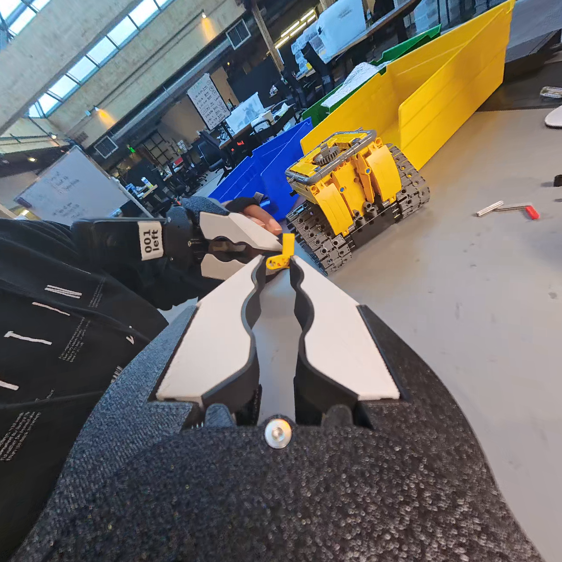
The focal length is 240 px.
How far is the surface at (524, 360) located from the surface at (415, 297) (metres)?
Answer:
0.083
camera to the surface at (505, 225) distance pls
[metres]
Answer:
0.220
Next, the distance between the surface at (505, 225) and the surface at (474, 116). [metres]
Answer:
0.281
